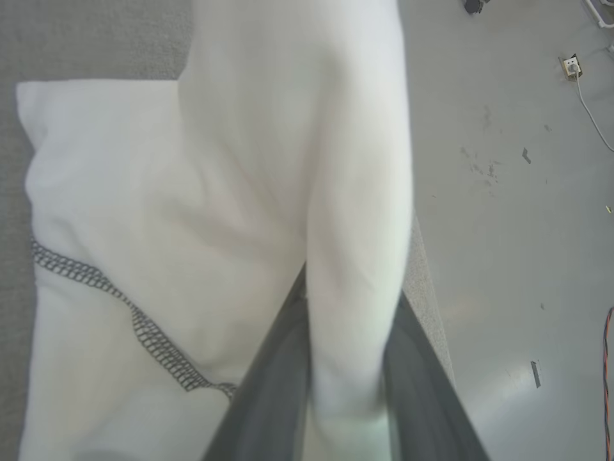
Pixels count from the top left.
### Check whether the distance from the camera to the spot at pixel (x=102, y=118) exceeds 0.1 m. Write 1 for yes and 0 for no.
1

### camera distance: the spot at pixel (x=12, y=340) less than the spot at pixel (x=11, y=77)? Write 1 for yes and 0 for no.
1

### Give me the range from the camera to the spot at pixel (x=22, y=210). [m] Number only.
0.135

